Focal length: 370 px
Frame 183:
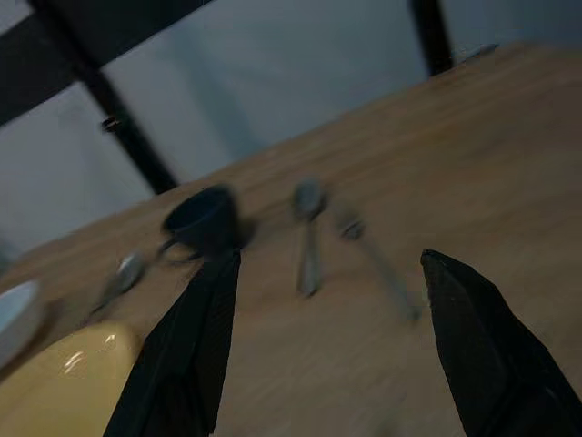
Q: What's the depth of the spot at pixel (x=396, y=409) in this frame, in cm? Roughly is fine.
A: 19 cm
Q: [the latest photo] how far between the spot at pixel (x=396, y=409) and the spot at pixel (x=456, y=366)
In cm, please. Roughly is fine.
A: 12 cm
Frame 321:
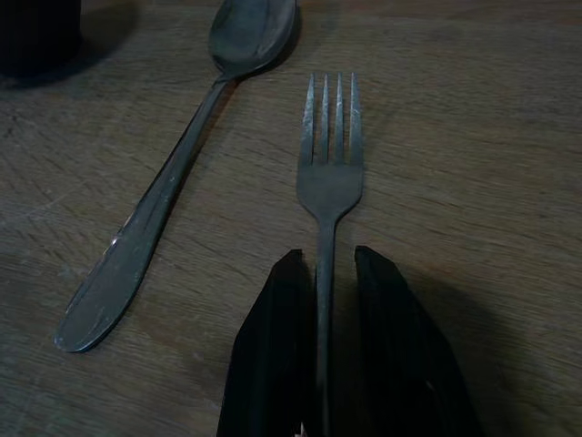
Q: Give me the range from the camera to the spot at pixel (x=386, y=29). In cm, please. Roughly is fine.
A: 16 cm
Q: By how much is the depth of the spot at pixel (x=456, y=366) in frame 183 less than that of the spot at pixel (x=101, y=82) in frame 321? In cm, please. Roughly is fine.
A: 9 cm
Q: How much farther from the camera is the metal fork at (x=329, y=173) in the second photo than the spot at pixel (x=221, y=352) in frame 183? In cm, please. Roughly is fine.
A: 4 cm
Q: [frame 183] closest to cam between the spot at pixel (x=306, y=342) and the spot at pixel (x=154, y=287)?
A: The spot at pixel (x=306, y=342)
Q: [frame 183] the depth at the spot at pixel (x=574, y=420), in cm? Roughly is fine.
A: 6 cm
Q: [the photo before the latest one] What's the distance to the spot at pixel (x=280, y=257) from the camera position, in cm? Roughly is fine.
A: 35 cm
